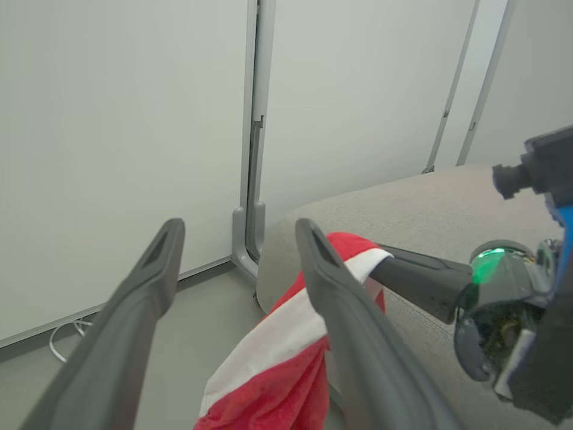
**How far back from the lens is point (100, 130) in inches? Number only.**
20.5

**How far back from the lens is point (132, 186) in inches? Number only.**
23.9

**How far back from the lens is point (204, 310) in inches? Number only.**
31.2

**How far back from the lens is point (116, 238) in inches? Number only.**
24.7

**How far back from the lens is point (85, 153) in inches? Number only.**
20.3

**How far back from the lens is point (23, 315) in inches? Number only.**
21.6

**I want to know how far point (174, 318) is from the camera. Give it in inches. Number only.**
29.7

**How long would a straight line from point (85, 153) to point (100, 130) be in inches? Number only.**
2.1

